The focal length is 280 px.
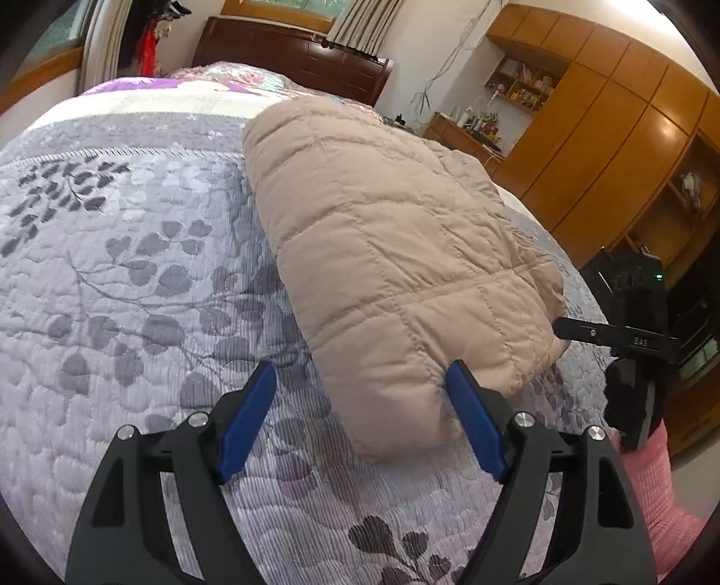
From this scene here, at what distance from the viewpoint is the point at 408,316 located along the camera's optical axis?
0.12m

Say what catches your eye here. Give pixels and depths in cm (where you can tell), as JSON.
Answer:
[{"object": "beige quilted puffer jacket", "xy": [396, 252], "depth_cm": 13.2}, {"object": "dark wooden headboard", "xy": [292, 49]}, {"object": "grey leaf-patterned bedspread", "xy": [126, 279], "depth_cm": 13.0}, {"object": "pink sleeve", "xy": [657, 508]}]

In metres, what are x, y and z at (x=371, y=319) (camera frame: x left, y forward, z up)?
(-0.004, 0.116, -0.010)

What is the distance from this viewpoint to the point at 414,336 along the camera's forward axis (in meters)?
0.11

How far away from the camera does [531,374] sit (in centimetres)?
14.5

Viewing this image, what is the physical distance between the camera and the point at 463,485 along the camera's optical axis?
0.14m

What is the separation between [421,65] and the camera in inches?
78.96

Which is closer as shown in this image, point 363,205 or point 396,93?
point 363,205

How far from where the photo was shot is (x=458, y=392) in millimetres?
99

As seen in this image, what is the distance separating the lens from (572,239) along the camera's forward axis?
1.37m

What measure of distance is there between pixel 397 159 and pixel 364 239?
0.337ft

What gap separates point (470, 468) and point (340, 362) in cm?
13.2

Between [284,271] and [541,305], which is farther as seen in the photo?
[541,305]

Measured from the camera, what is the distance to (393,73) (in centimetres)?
204.3

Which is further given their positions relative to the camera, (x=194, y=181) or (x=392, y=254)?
(x=194, y=181)

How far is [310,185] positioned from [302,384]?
11.5 centimetres

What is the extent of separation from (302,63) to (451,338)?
2657 millimetres

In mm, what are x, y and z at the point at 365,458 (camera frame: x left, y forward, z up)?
(-2, 115, -77)
